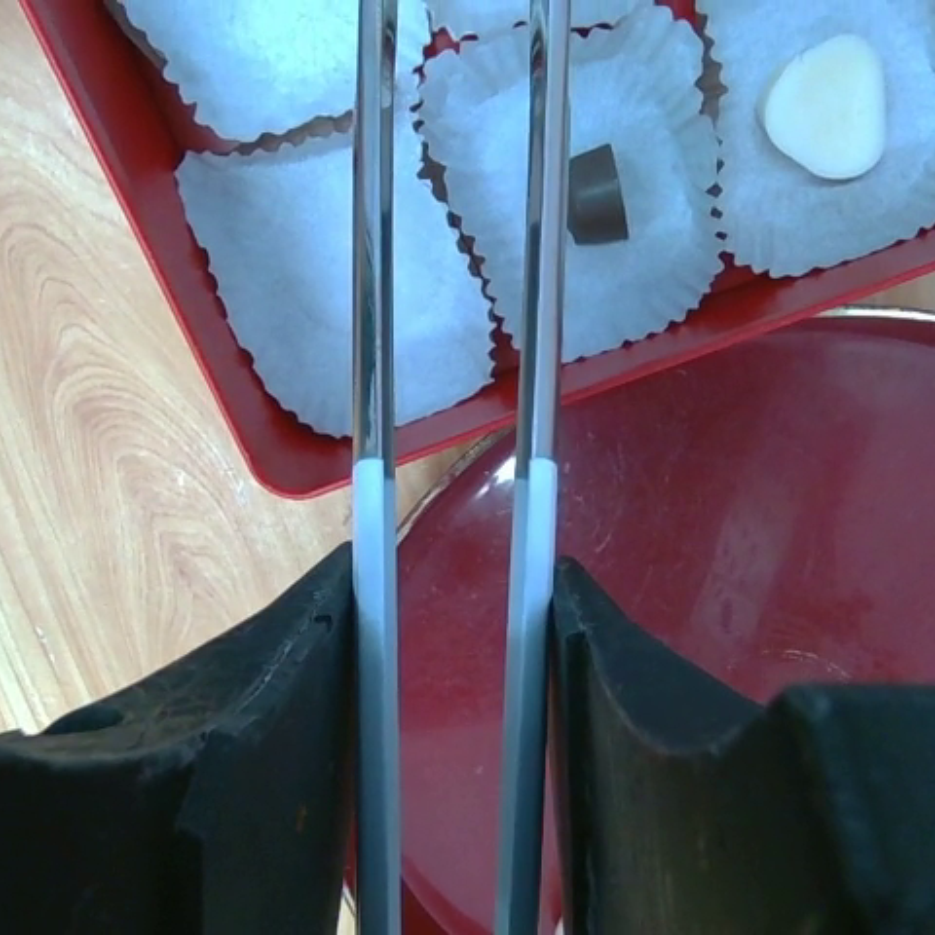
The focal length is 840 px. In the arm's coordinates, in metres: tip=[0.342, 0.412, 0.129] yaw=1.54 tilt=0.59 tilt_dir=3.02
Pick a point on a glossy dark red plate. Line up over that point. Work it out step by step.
Glossy dark red plate: pixel (879, 501)
Spot straight below the gripper: (453, 461)
Error right in the image ~ 0.133 m
Error up in the image ~ -0.028 m
Image right, in the arm's axes = (cos(yaw), sin(yaw)) = (cos(1.54), sin(1.54)) = (0.031, 1.000)
Image up, in the arm's axes = (-sin(yaw), cos(yaw)) = (-1.000, 0.031)
Move = error right * image right + error up * image up = 0.133 * (0.031, 1.000) + (-0.028) * (-1.000, 0.031) = (0.032, 0.132) m
New position = tip + move = (0.342, 0.412) + (0.032, 0.132) = (0.374, 0.544) m
Distance to move = sqrt(0.032**2 + 0.132**2) = 0.136 m
Lined up before moving (within 0.02 m)? 0.136 >= 0.02, so no
